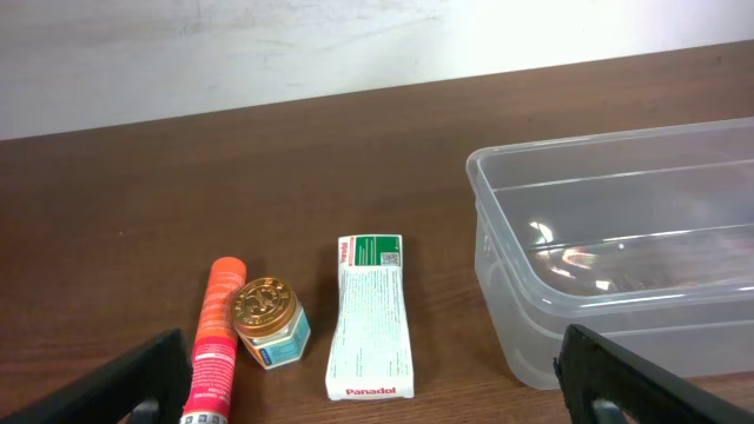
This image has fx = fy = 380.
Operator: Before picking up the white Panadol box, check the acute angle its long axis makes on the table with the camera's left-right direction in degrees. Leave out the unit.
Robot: 90
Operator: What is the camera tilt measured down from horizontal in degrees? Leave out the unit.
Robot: 40
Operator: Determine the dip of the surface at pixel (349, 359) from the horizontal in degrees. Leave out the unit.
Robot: 3
